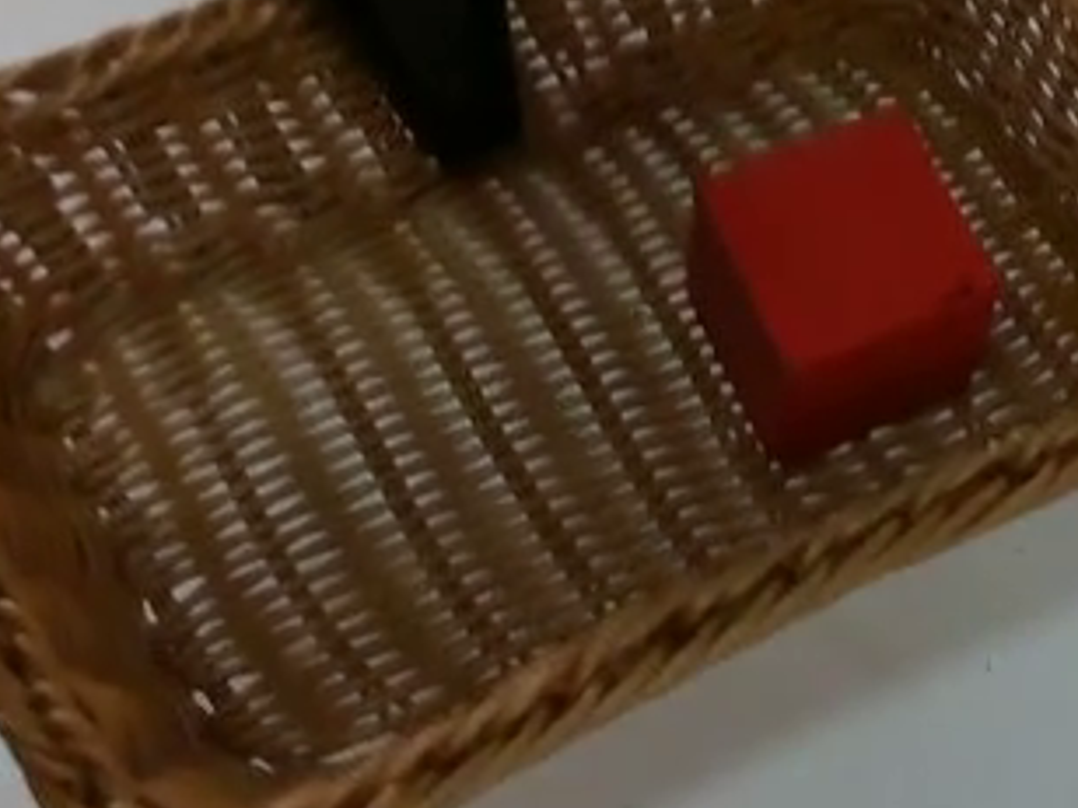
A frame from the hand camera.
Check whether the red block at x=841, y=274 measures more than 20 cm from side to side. No
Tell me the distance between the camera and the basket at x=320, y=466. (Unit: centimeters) 55.2 cm
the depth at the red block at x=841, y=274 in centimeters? 51.8 cm
